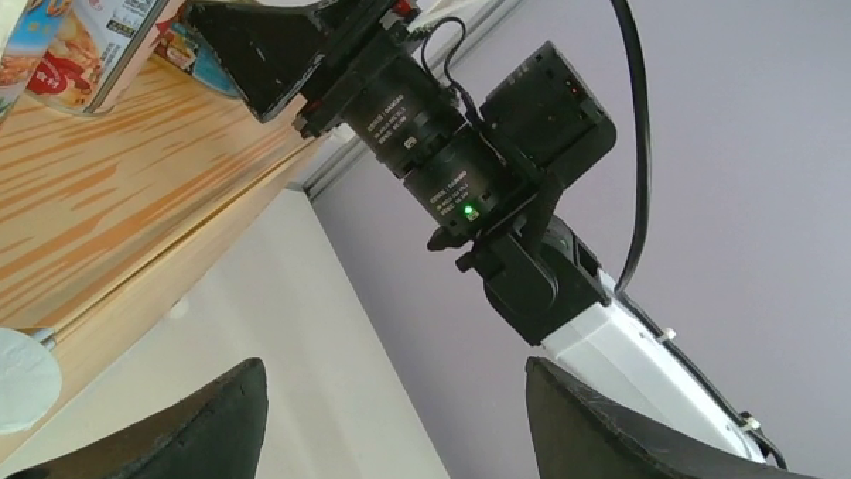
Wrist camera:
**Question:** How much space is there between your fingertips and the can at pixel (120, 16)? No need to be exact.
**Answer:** 9 inches.

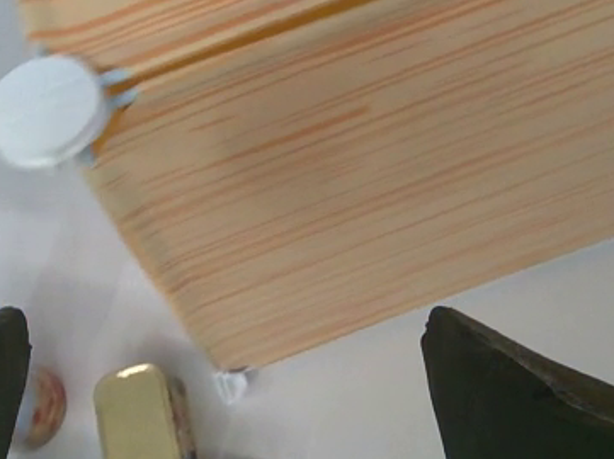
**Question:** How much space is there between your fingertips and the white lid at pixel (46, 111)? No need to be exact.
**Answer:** 3 inches.

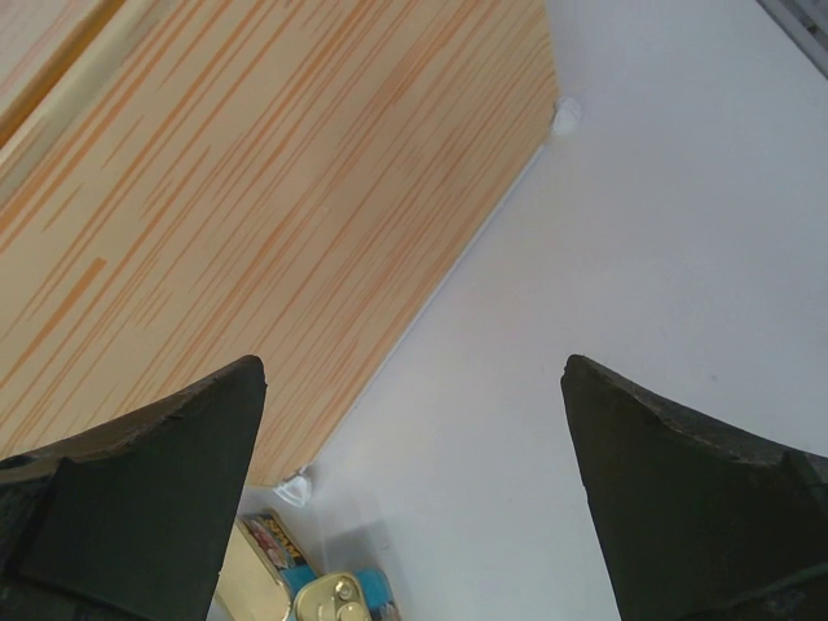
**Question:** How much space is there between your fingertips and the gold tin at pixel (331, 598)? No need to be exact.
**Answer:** 11 inches.

